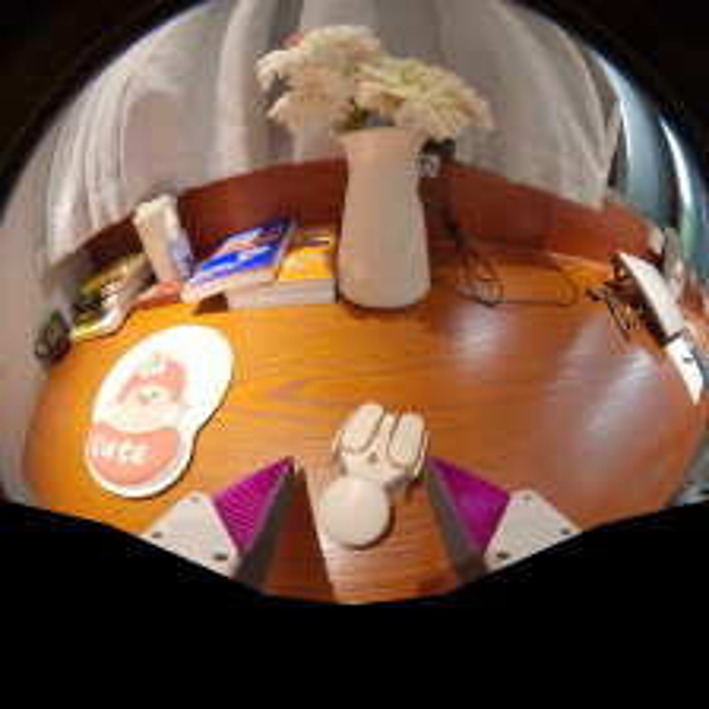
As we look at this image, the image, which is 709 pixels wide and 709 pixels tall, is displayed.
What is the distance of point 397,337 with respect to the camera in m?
0.308

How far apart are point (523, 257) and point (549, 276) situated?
77mm

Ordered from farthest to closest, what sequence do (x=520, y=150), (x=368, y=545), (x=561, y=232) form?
(x=561, y=232)
(x=520, y=150)
(x=368, y=545)

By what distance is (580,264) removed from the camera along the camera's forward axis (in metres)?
0.486

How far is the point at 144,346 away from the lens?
0.316 meters

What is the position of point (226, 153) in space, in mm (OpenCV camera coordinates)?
(-170, -264, 261)

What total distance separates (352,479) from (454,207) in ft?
1.659

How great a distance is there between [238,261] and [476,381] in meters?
0.341

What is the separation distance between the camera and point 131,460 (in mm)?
174

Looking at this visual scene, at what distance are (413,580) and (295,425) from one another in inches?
6.29

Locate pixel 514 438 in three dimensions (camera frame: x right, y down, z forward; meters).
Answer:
(0.140, 0.075, 0.207)

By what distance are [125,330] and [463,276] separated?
588 millimetres

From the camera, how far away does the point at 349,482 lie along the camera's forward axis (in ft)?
0.516

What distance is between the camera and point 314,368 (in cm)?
27.9

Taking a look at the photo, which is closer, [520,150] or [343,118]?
[343,118]

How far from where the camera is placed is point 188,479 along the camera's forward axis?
189mm

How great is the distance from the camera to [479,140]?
30.5 cm

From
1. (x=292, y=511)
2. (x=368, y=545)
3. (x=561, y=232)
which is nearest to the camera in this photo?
(x=368, y=545)

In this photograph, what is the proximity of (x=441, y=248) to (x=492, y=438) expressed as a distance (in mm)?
396

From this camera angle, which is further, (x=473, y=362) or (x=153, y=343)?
(x=153, y=343)

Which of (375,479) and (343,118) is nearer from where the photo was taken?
(375,479)

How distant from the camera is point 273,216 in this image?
1.532 feet

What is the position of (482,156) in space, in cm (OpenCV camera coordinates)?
(20.8, -32.1, 32.6)
